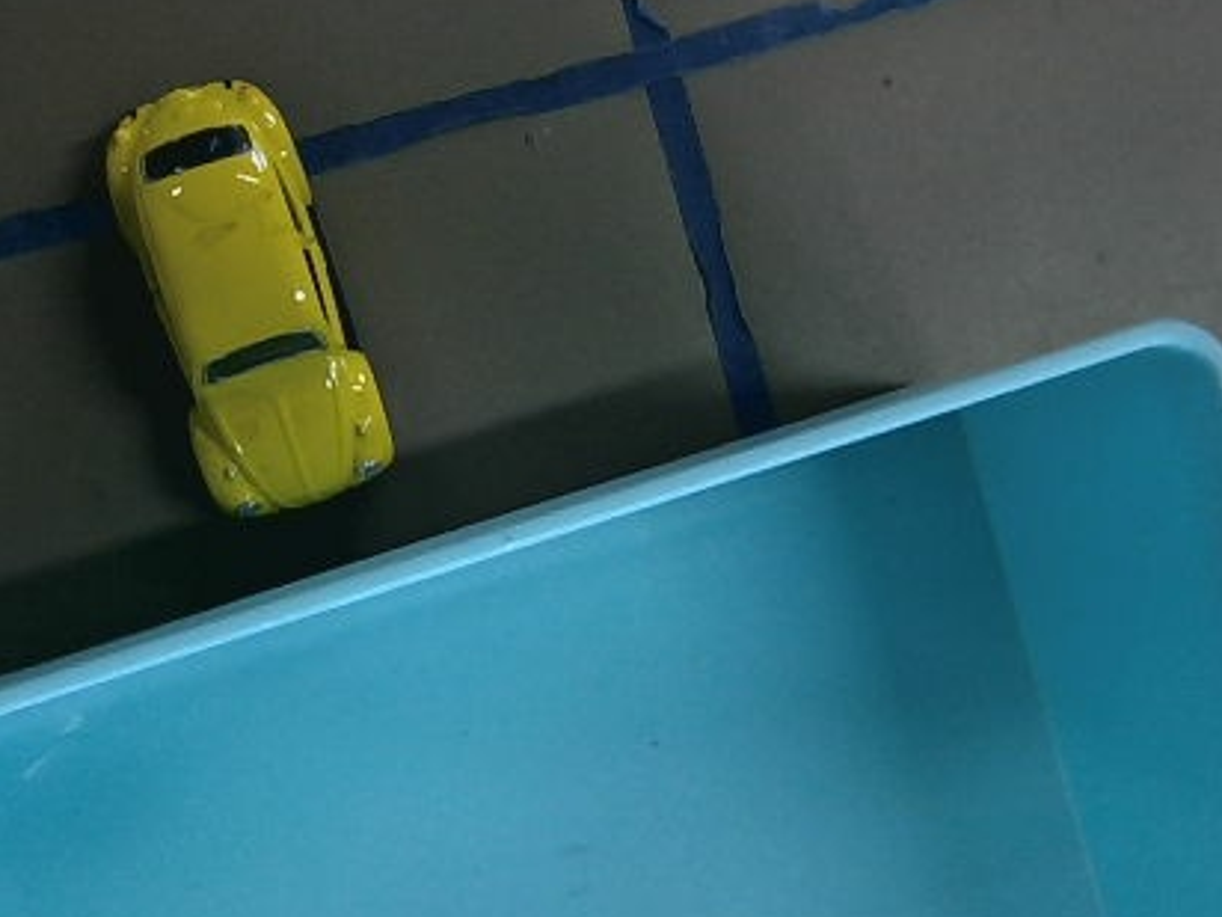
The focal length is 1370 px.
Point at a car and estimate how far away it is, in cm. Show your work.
Location: (206, 179)
Edges: (176, 89), (314, 503)
Size in the image = √((314 - 176)² + (503 - 89)²) = 436 px
Physical size ≈ 10.5 cm
Distance from the camera = focal length · physical size / size in the image = 1370 · 10.5 / 436 = 33.0 cm
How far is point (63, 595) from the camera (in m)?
0.352
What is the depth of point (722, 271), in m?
0.359
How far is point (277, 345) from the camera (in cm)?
31.9
